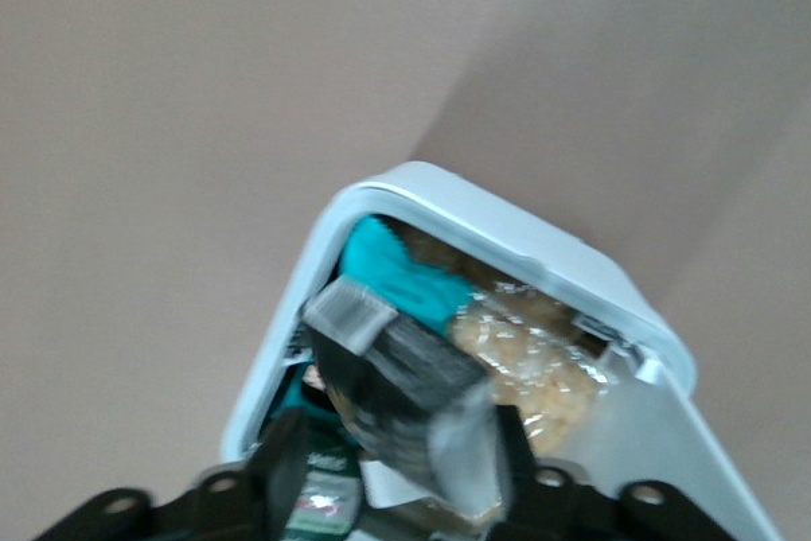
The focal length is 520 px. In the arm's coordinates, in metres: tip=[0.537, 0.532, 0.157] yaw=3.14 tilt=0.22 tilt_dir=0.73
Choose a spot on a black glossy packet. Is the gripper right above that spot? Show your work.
Black glossy packet: pixel (404, 373)
Where the gripper would land: (399, 428)
Offset right in the picture: about 0.003 m
Offset up in the picture: about 0.021 m
Picture right, in the arm's axes = (cos(yaw), sin(yaw)) = (cos(3.14), sin(3.14)) = (-1.000, 0.002)
Picture up, in the arm's axes = (-sin(yaw), cos(yaw)) = (-0.002, -1.000)
Move = offset right * picture right + offset up * picture up = 0.003 * (-1.000, 0.002) + 0.021 * (-0.002, -1.000) = (-0.003, -0.021) m
New position = tip + move = (0.537, 0.532) + (-0.003, -0.021) = (0.534, 0.511) m
Distance to move = sqrt((-0.003)^2 + (-0.021)^2) = 0.021 m
Lined up (within 0.02 m)? 0.021 >= 0.02, so no
